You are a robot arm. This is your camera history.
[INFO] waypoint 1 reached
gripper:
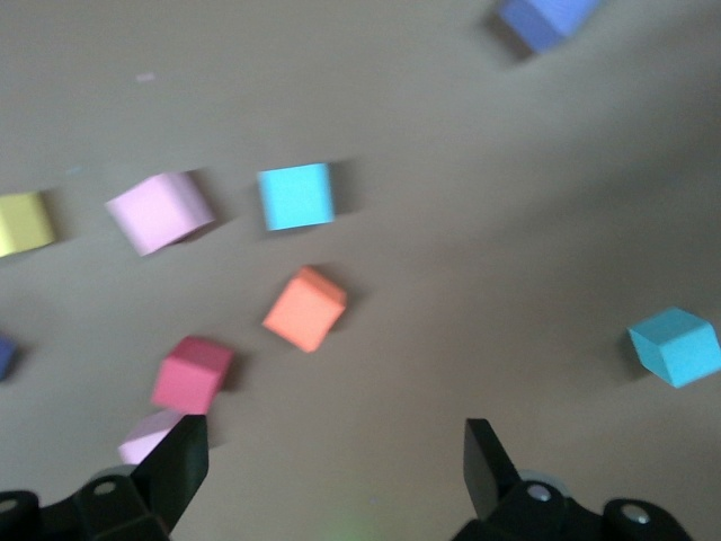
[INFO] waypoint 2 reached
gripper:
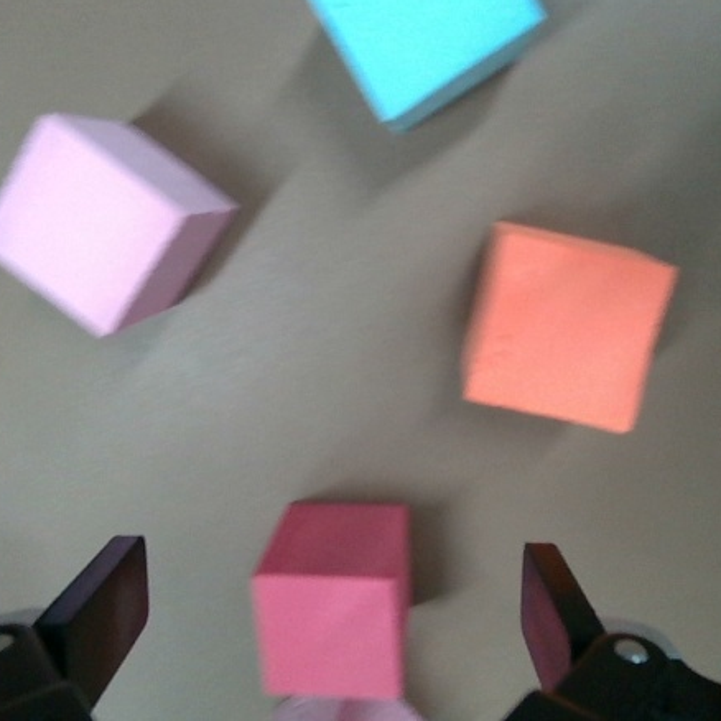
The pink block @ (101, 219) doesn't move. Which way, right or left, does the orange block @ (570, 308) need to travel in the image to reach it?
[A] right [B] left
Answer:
[B] left
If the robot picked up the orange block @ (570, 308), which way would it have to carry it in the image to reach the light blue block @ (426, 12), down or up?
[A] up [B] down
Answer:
[A] up
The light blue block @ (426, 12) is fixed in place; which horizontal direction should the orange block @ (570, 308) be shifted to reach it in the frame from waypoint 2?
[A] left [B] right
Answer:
[A] left
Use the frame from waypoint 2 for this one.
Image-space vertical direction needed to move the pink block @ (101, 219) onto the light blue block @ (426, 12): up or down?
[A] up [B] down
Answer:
[A] up
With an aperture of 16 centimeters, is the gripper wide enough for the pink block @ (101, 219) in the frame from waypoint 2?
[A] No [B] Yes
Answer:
[B] Yes
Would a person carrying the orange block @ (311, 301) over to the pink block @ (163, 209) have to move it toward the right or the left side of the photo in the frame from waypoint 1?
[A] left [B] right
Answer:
[A] left
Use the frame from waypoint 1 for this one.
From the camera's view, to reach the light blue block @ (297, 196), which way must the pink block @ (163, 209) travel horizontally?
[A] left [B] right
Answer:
[B] right
